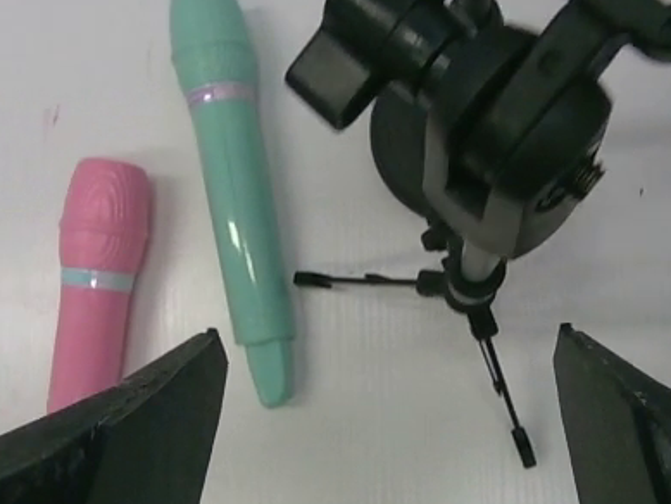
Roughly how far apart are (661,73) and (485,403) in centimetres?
21.5

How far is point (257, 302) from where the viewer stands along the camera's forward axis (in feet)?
1.20

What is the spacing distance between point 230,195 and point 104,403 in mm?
270

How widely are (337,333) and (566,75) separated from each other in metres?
0.32

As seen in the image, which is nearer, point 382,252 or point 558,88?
point 558,88

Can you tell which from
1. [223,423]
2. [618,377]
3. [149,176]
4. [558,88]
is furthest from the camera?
[149,176]

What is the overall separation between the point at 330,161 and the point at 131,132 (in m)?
0.12

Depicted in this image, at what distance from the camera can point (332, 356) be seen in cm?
38.4

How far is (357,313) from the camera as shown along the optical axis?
38.5 centimetres

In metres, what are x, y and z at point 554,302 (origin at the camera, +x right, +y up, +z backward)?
(0.122, -0.028, -0.367)

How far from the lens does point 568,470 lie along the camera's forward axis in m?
0.35

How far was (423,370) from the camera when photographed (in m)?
0.37

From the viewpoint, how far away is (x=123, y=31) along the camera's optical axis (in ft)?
1.42

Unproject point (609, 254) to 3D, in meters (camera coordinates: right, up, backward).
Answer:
(0.154, -0.001, -0.365)

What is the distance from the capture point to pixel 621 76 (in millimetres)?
377

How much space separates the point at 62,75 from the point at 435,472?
0.33 metres

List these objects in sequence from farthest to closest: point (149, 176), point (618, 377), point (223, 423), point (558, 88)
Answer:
point (149, 176) → point (223, 423) → point (618, 377) → point (558, 88)

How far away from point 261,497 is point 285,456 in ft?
0.09

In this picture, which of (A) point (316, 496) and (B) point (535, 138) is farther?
(A) point (316, 496)

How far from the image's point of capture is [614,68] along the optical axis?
1.242ft

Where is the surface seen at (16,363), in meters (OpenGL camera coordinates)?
(-0.184, -0.065, -0.415)

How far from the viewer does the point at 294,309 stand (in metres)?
0.39

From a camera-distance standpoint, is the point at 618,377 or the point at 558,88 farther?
the point at 618,377
